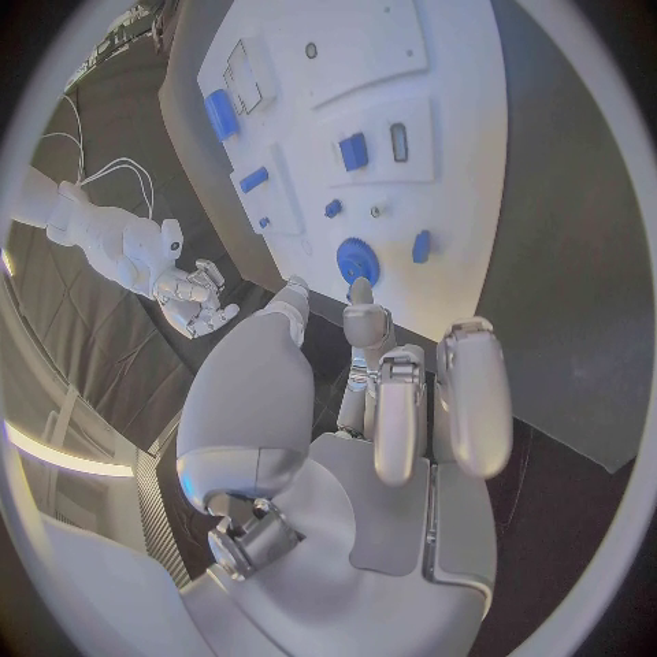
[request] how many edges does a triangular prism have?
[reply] nine edges
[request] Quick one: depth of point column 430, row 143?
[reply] 91 millimeters.
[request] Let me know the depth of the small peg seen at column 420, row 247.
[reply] 140 millimeters.
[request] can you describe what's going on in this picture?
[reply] a robot hand seen through a round, fisheye-style view is reaching toward a white board with several blue parts on it. another white robotic hand is off to the left, with some thin white cables near its arm. the surroundings are mostly dark grey and black.
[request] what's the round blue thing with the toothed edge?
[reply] it looks like a blue gear.
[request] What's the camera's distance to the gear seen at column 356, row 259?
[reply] 210 millimeters.
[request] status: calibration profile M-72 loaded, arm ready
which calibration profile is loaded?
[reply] profile M-72
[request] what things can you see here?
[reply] there's a white board, blue blocks and pegs, a blue gear, two robot hands and some white cables.
